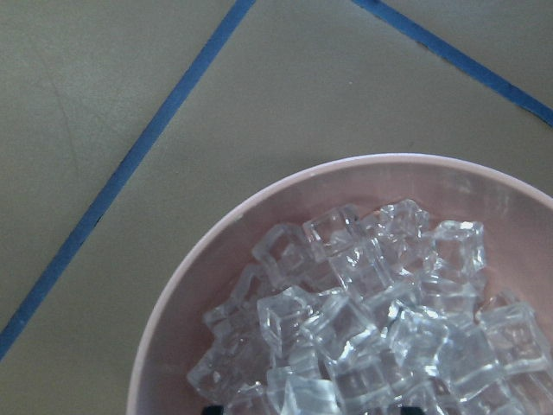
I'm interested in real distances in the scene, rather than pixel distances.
the spot at pixel (x=270, y=232) / the spot at pixel (x=210, y=34) distance: 145 mm
depth of the spot at pixel (x=270, y=232): 195 mm
distance the spot at pixel (x=291, y=120) to the spot at pixel (x=27, y=185): 174 mm
